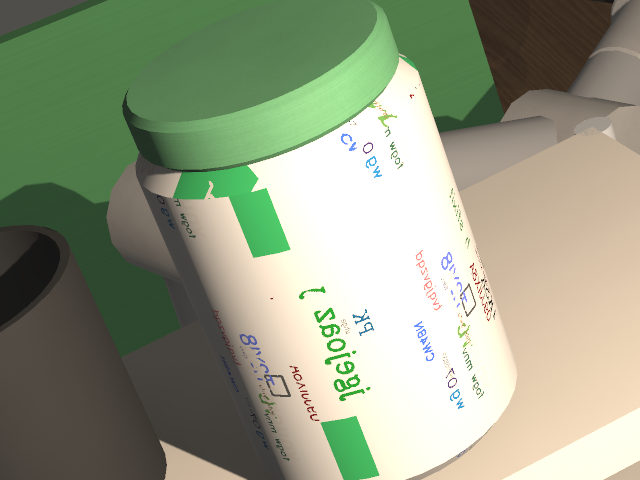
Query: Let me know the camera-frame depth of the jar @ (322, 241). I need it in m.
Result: about 0.454 meters
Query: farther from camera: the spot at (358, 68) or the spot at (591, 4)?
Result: the spot at (591, 4)
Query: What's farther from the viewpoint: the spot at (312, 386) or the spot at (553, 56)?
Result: the spot at (553, 56)
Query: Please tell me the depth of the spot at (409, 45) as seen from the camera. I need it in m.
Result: about 1.502 meters
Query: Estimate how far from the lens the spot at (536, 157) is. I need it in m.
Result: about 0.642 meters
